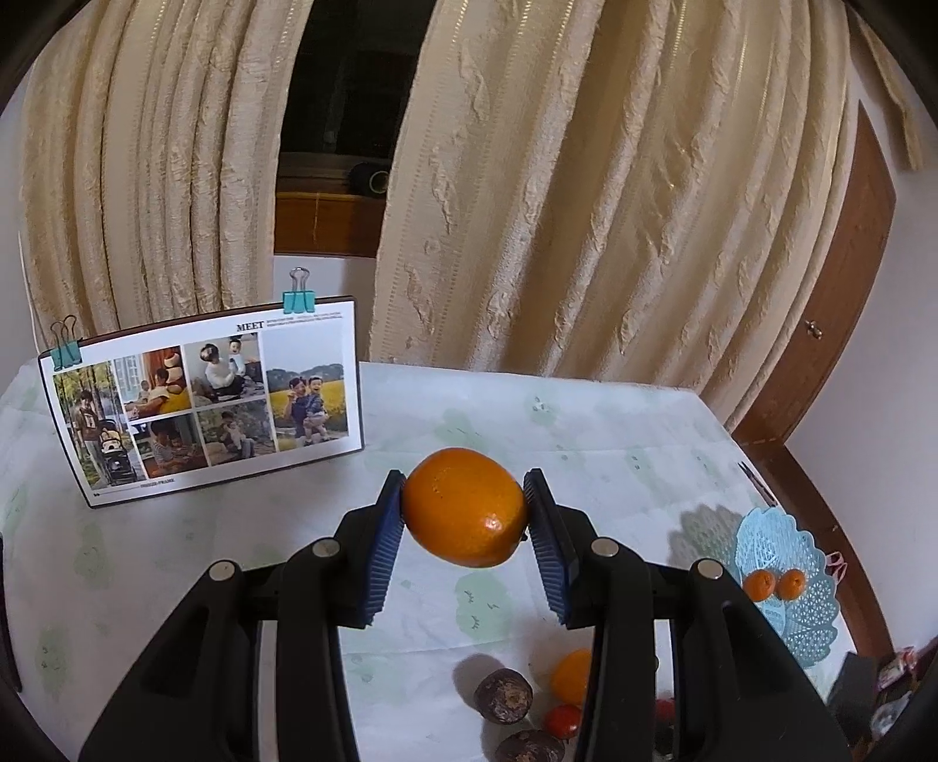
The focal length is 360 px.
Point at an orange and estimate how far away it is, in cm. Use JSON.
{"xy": [464, 506], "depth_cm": 10.0}
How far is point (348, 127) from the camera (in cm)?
56.2
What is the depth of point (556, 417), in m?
0.437
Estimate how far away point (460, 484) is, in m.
0.104
